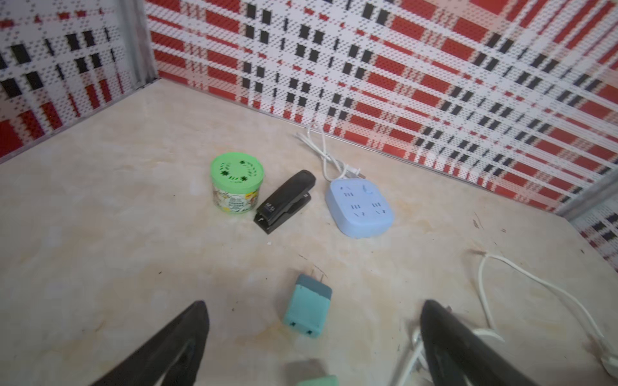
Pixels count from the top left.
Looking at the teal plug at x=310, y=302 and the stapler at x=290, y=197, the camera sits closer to the teal plug.
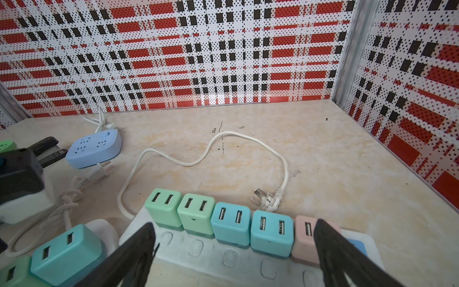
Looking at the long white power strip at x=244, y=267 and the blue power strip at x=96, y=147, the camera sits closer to the long white power strip.
